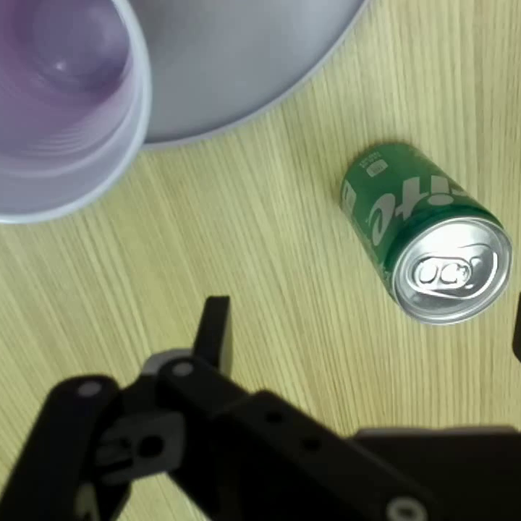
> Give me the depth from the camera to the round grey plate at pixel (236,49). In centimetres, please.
26.7 cm
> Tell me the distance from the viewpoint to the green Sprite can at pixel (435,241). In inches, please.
8.7 in
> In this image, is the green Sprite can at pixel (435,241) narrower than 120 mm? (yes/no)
Yes
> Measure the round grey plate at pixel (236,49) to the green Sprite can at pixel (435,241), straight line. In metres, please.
0.139 m
